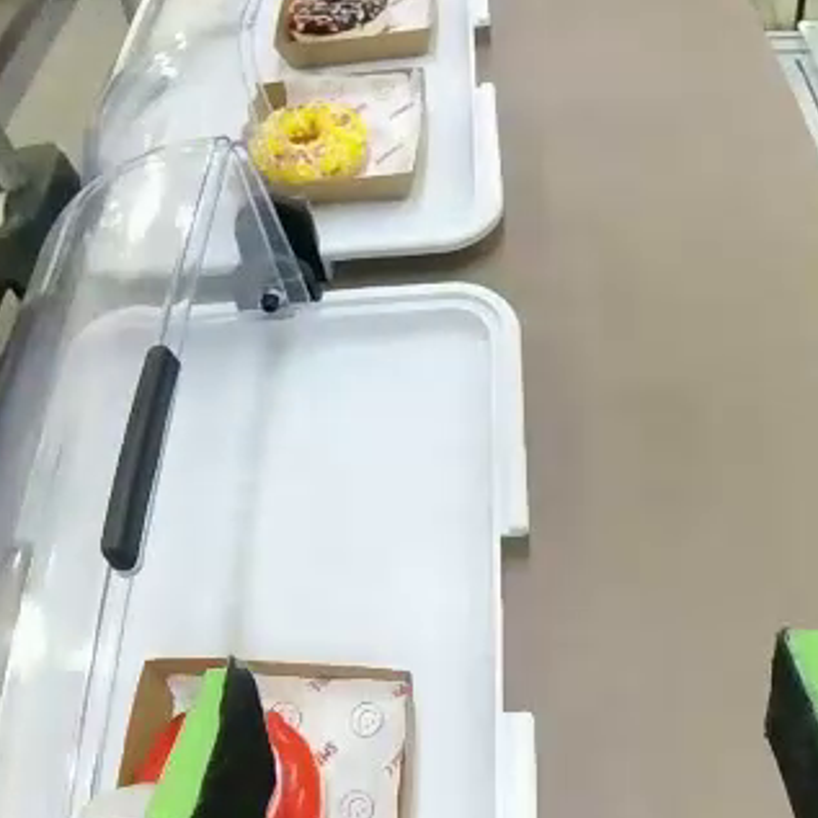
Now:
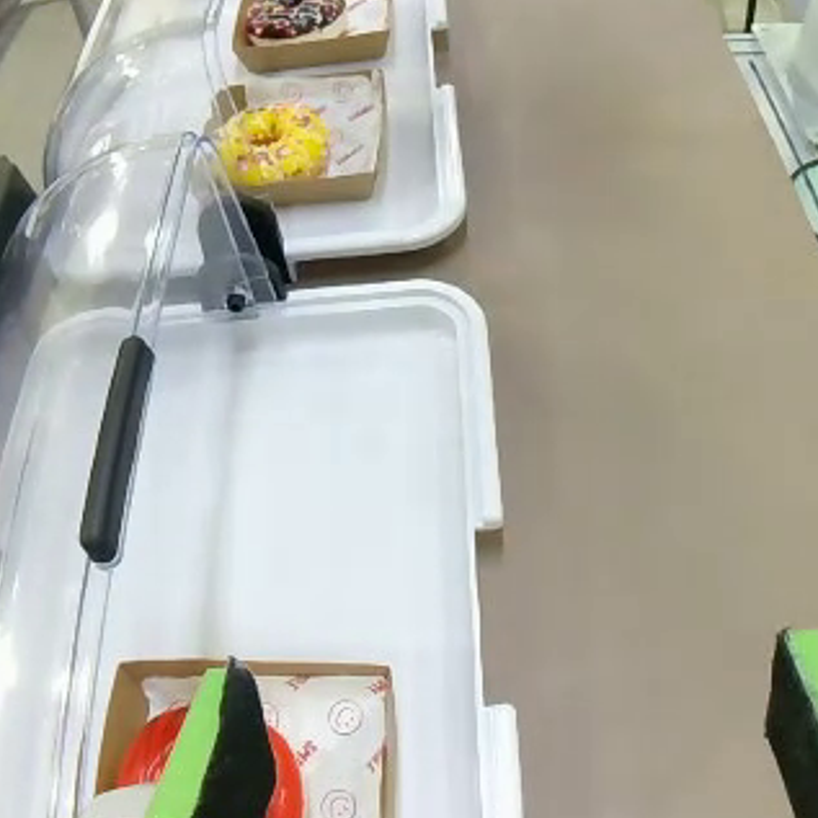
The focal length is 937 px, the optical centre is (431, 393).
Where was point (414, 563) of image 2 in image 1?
[440, 568]
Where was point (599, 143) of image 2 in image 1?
[639, 144]
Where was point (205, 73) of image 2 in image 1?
[242, 73]
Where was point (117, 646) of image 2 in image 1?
[140, 646]
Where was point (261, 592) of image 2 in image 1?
[288, 592]
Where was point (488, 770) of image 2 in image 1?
[505, 777]
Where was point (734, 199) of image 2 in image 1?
[772, 204]
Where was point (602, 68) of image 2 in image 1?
[643, 67]
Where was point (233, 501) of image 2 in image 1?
[263, 501]
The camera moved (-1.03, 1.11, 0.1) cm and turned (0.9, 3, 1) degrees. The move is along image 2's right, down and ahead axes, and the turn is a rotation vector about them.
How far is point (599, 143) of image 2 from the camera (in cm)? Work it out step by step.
Same point in image 1: (639, 144)
Lens distortion: too large to triangulate
Depth ≈ 70.5 cm
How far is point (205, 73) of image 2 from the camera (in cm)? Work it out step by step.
Same point in image 1: (242, 73)
Lens distortion: too large to triangulate
Depth ≈ 52.4 cm
